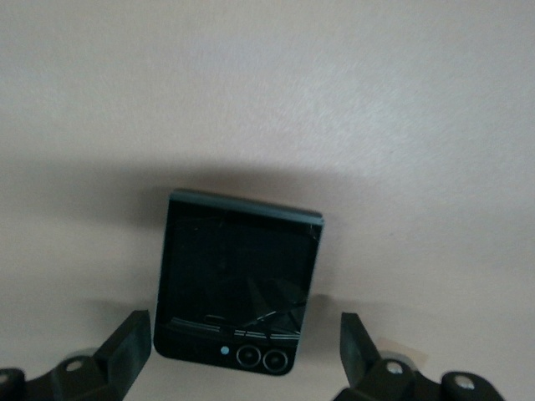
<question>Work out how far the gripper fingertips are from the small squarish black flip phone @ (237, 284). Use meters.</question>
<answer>Close to 0.025 meters.</answer>
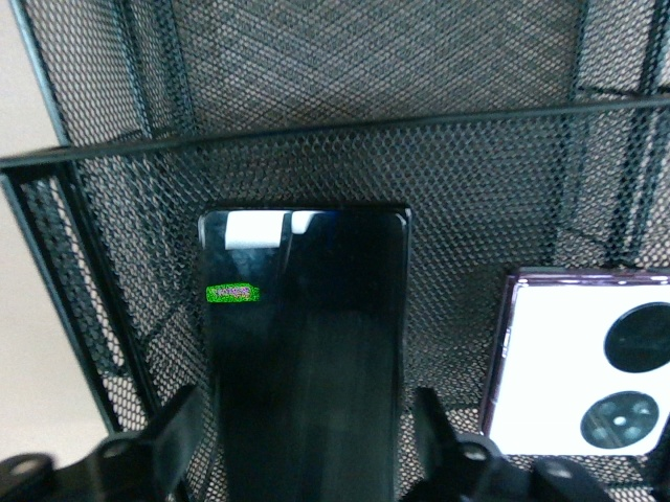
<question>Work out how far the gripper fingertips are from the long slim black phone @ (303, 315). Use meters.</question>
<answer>Close to 0.041 meters.</answer>
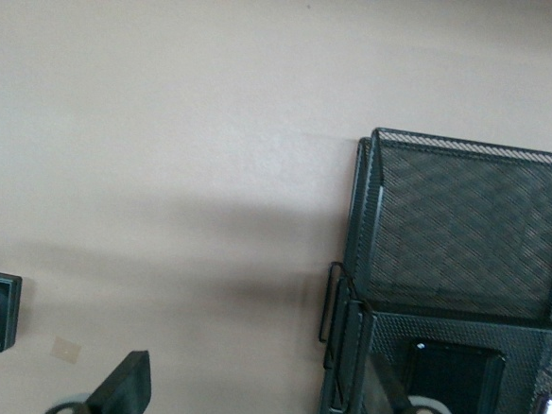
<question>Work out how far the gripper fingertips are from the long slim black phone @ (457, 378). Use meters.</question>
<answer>Close to 0.183 meters.</answer>
